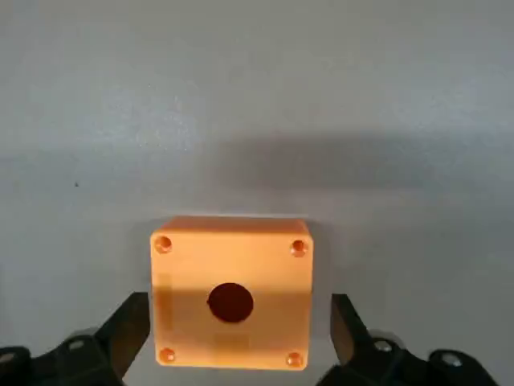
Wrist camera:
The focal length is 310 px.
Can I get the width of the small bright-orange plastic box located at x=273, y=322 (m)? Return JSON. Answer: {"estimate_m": 0.077}
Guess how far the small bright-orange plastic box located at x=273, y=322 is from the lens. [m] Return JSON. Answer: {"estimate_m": 0.152}
